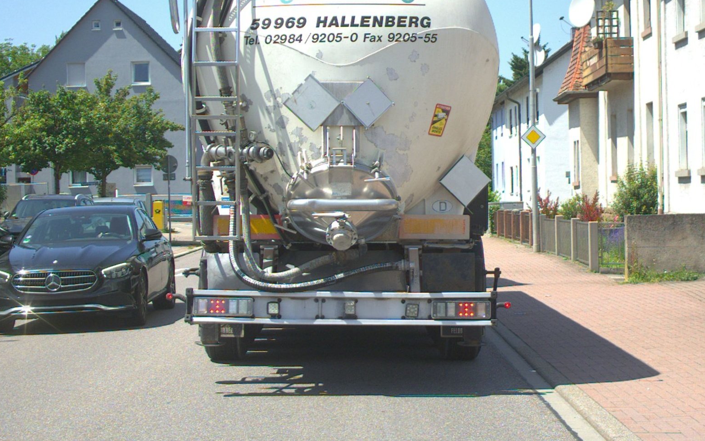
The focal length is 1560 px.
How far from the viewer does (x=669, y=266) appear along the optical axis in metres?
24.0

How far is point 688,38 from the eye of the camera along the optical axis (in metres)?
34.6

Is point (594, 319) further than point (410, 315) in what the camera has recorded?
Yes

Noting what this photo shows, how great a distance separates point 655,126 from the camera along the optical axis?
38.9m

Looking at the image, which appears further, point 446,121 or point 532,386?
point 532,386

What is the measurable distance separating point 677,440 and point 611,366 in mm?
4021

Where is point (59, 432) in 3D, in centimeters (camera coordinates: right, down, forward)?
(-190, 137, 1017)

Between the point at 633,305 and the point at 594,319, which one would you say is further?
the point at 633,305

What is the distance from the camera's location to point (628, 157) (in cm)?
4402

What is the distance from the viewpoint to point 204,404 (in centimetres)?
1147

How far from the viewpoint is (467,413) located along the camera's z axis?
11.0 meters

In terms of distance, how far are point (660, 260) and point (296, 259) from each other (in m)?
12.9

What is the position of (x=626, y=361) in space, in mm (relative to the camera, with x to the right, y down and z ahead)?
(2461, 1261, 14013)

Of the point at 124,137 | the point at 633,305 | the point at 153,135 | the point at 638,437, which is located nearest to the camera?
the point at 638,437

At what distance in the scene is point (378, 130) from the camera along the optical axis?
37.5 feet

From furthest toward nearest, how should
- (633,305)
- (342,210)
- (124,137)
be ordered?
(124,137) → (633,305) → (342,210)

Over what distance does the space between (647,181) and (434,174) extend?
1009 inches

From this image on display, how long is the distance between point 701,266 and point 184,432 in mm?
15247

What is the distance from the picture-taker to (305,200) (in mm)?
11844

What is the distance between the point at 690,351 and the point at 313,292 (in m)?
4.55

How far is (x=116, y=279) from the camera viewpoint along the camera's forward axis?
1846cm

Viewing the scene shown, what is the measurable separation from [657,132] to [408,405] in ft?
93.6

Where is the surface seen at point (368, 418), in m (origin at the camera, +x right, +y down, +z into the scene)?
(0.11, 1.36, 10.80)
